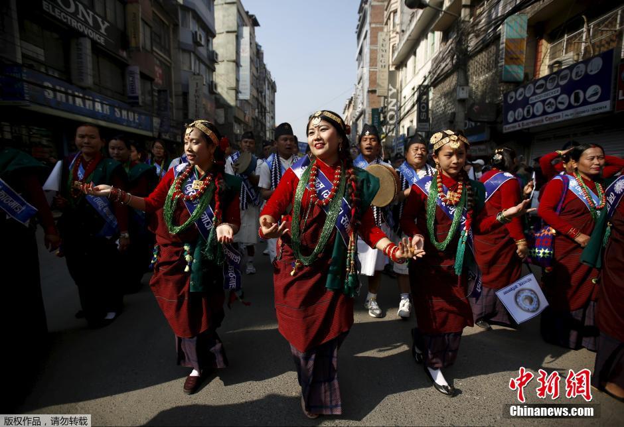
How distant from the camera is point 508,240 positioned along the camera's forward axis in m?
3.55

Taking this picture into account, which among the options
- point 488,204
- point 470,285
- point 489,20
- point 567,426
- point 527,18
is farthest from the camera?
point 489,20

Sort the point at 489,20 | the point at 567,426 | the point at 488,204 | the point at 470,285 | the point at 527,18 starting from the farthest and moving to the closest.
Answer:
the point at 489,20 > the point at 527,18 > the point at 488,204 > the point at 470,285 > the point at 567,426

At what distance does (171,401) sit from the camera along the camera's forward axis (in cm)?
248

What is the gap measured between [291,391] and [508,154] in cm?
327

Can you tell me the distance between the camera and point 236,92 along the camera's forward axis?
117ft

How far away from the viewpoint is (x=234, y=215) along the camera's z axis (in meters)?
2.66

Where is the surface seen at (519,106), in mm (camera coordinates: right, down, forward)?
(6178, -3193, 10258)

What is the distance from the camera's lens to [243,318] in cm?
387

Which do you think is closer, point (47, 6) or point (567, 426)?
point (567, 426)

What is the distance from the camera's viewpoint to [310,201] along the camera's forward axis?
217 cm

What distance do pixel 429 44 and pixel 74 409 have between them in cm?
2259

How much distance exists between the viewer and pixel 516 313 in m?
2.88

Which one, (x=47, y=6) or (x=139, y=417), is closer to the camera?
(x=139, y=417)

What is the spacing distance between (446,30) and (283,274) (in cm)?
1922

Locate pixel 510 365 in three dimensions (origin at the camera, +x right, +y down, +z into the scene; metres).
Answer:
(1.71, 1.32, 2.98)

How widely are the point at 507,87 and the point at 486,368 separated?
11.7 metres

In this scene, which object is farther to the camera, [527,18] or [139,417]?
[527,18]

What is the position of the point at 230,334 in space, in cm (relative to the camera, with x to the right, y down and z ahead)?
(-83, 123, 351)

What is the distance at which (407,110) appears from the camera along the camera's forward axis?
24078 millimetres

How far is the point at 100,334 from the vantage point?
3477 mm

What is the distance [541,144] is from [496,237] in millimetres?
8930

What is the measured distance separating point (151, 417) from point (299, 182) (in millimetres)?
1873
